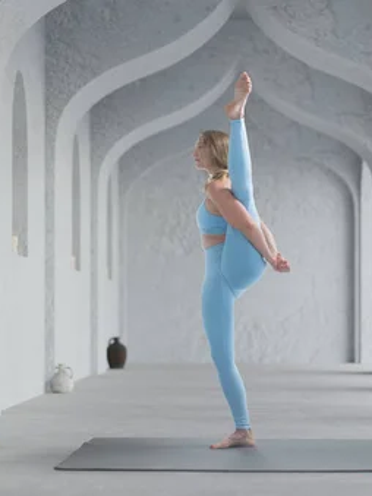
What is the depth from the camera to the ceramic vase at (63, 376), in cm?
1218.0
